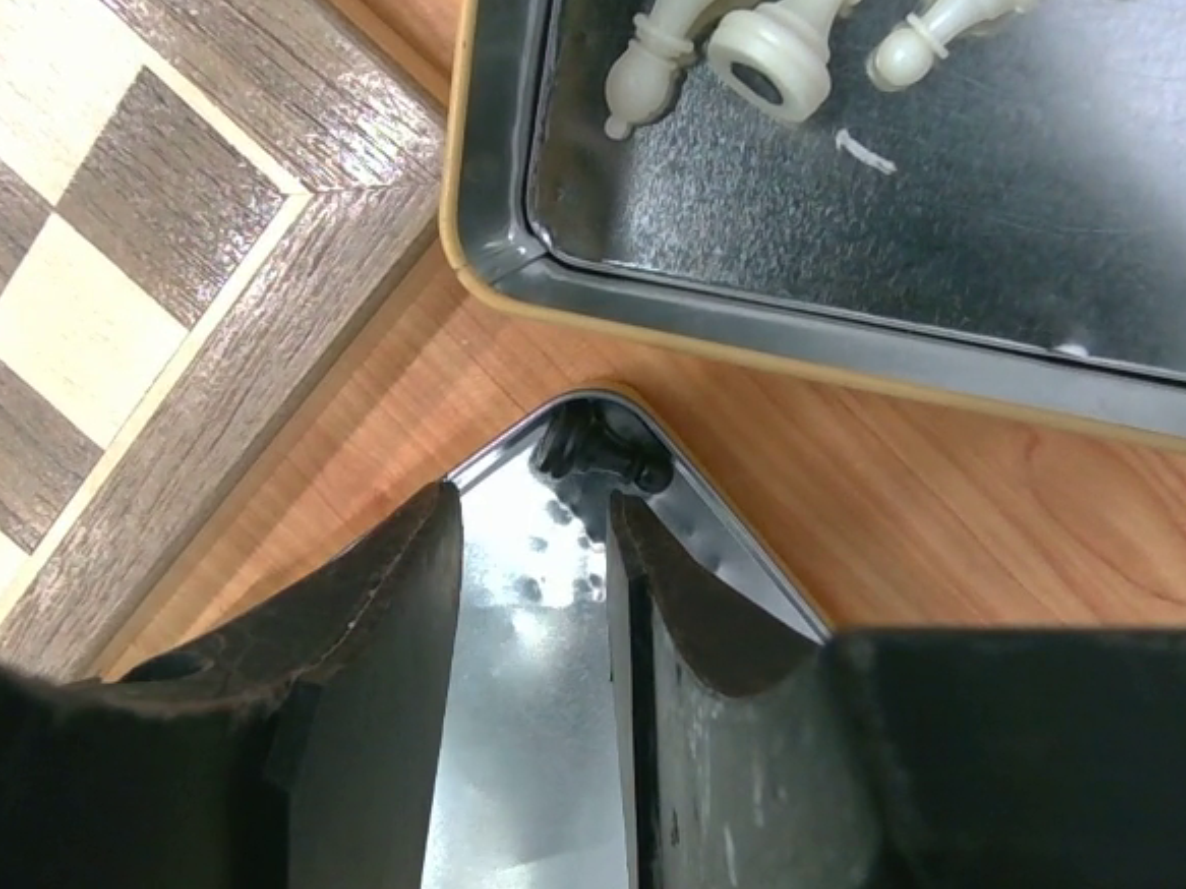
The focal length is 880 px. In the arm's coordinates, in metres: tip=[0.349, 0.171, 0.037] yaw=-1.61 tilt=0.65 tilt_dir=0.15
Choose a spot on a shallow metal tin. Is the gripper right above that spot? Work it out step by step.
Shallow metal tin: pixel (1158, 151)
Where the gripper would land: (544, 480)
Error right in the picture ≈ 0.099 m
Error up in the picture ≈ 0.058 m
Picture right, in the arm's axes = (cos(yaw), sin(yaw)) = (cos(-1.61), sin(-1.61)) = (-0.039, -0.999)
Picture up, in the arm's axes = (-sin(yaw), cos(yaw)) = (0.999, -0.039)
Move = error right × picture right + error up × picture up = 0.099 × (-0.039, -0.999) + 0.058 × (0.999, -0.039) = (0.054, -0.101) m
Goal = tip + move = (0.349, 0.171) + (0.054, -0.101) = (0.403, 0.070) m
Length of the move = √(0.054² + (-0.101)²) = 0.115 m
Lined up (within 0.02 m)? 0.115 ≥ 0.02, so no
